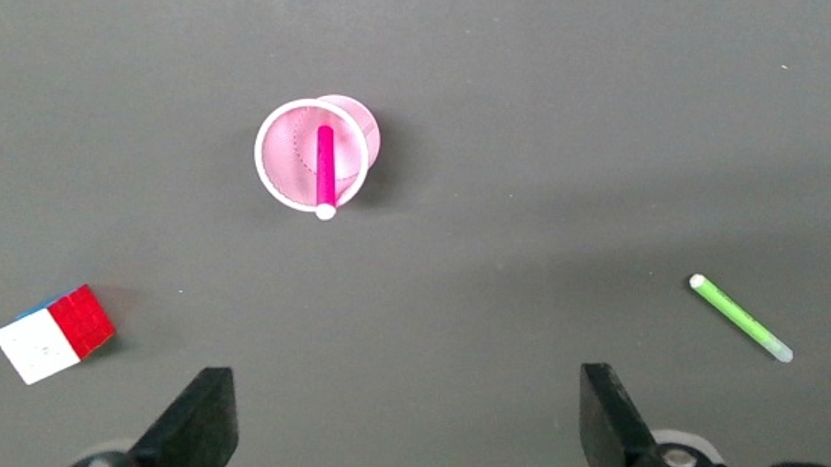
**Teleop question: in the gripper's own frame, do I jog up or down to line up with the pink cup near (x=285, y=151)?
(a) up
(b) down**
a

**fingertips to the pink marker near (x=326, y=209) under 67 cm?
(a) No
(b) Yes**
b

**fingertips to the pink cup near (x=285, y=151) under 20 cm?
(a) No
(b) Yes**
a

